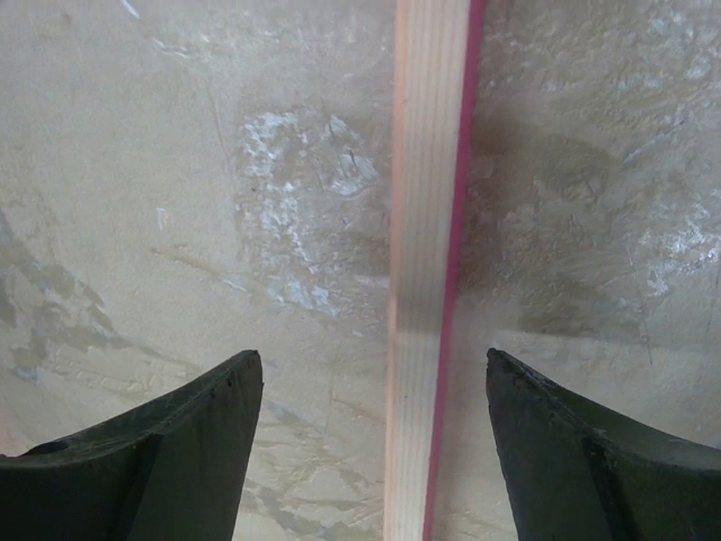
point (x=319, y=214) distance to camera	17 centimeters
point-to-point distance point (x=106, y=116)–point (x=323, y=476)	18 centimeters
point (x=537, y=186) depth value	14 centimeters
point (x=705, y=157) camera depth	12 centimeters
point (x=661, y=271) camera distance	13 centimeters
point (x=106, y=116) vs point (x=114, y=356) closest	point (x=106, y=116)
